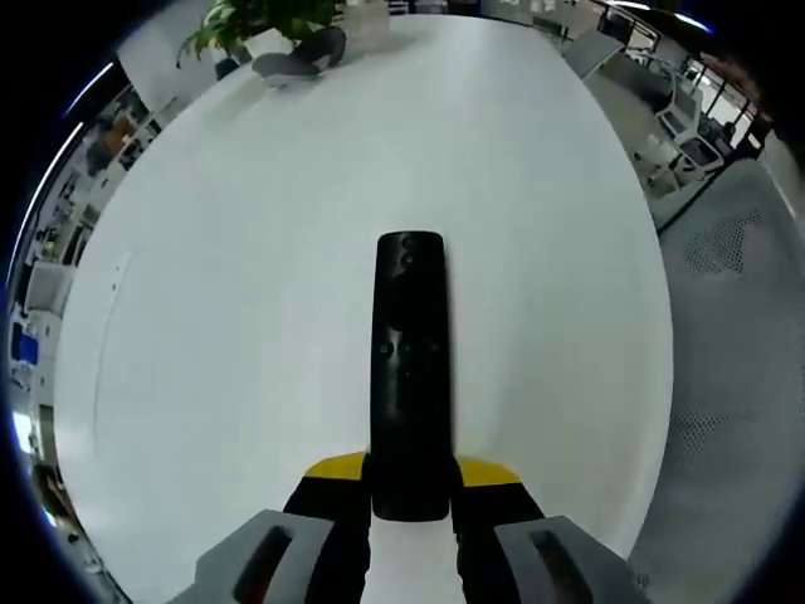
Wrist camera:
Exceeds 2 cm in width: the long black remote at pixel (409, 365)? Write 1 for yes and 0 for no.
1
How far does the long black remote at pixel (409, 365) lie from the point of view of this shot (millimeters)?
115 mm
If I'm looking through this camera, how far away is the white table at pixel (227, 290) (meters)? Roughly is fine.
0.16 m
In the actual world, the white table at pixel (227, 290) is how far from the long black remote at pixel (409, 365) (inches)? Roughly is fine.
6 in
